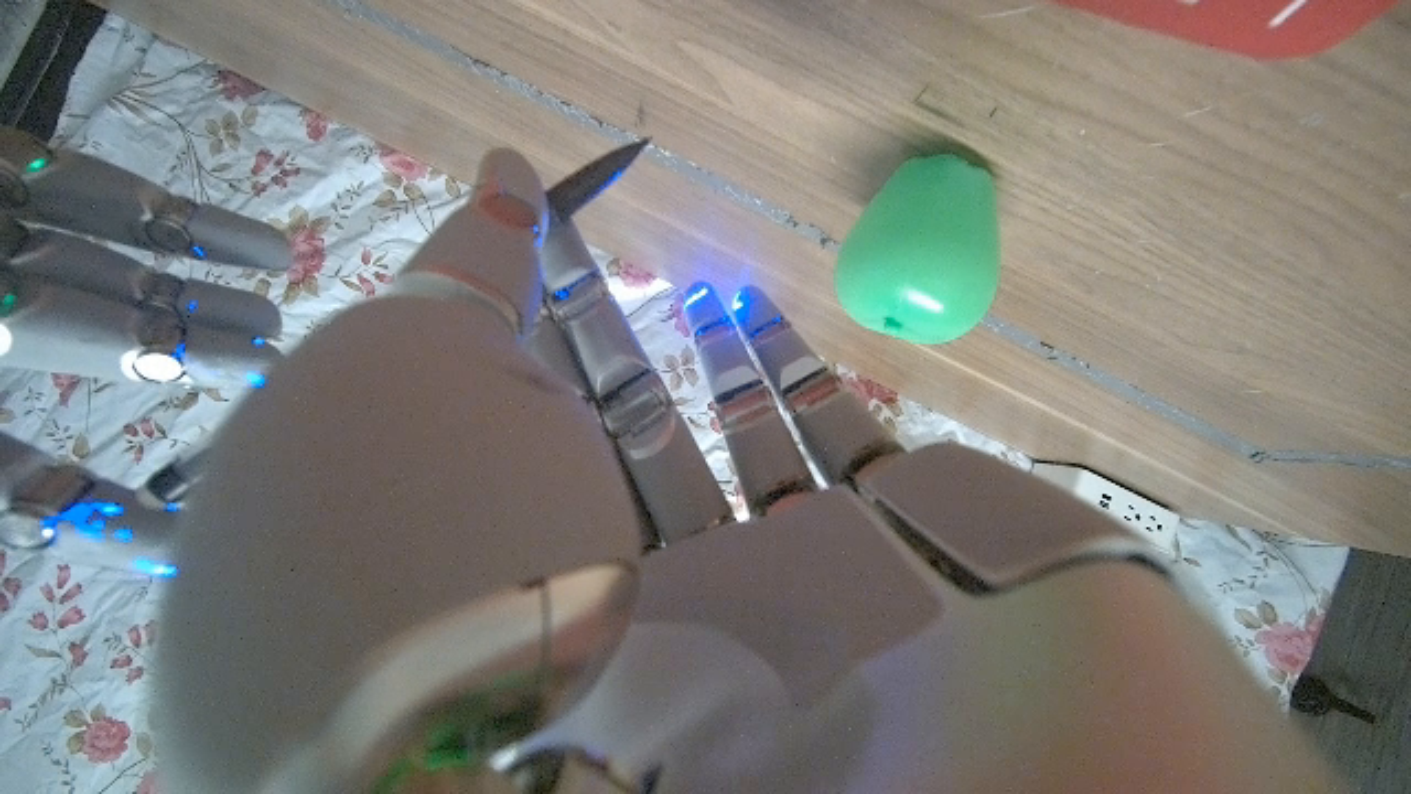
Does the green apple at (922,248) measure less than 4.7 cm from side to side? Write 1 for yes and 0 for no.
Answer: 0
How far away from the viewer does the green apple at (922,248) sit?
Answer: 20.3 cm
